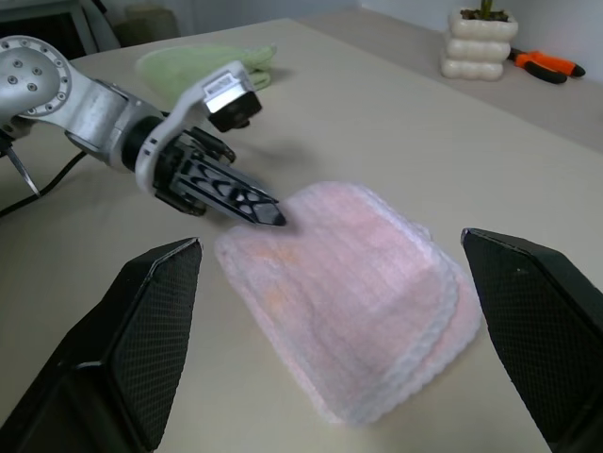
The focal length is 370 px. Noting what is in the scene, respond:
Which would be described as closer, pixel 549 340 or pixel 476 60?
pixel 549 340

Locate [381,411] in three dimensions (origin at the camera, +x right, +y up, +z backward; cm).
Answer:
(4.6, -10.2, -20.5)

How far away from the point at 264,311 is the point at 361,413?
88 millimetres

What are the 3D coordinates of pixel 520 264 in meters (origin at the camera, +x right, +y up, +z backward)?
(0.046, -0.008, -0.076)

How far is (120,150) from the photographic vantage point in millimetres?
279

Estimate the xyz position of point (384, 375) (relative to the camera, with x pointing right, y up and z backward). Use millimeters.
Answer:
(51, -88, -219)

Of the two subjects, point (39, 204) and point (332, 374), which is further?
point (39, 204)

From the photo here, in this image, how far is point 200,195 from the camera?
0.268 m

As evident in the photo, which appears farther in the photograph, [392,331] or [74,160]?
[74,160]

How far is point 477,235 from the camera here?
0.313ft

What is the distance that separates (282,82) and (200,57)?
4.64 inches

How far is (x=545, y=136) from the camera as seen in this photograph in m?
0.426

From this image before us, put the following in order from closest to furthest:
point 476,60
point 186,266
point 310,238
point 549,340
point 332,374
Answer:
point 549,340
point 186,266
point 332,374
point 310,238
point 476,60

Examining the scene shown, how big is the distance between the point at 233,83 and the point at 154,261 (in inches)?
8.63

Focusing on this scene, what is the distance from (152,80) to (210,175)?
300 mm

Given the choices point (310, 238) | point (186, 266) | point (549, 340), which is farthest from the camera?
point (310, 238)

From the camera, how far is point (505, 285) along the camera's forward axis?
8.1 cm

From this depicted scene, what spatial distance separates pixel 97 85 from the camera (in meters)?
0.275

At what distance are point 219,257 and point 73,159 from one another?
0.209m

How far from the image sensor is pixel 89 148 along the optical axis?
10.87 inches

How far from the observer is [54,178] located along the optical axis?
0.358 metres

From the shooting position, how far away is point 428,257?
10.96 inches

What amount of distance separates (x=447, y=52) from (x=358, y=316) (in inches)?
18.35
